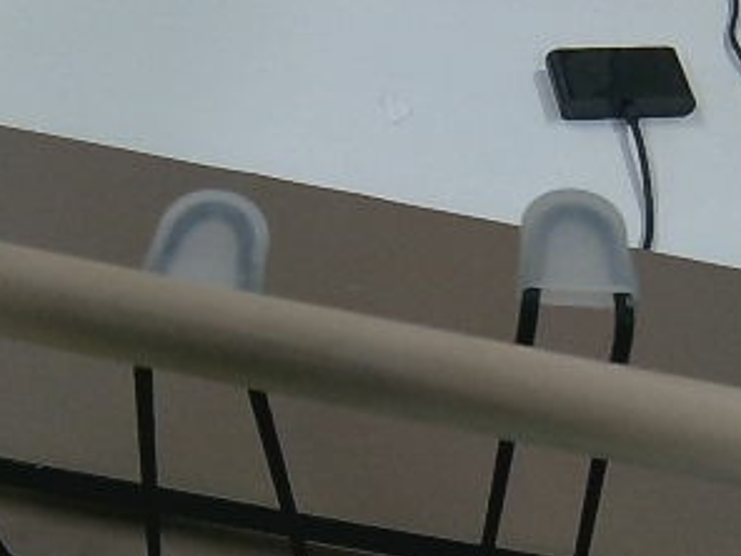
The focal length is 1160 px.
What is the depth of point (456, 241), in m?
0.42
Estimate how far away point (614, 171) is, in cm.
60.3
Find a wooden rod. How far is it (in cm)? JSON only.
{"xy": [732, 434], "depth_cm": 16.2}
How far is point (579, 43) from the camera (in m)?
0.66
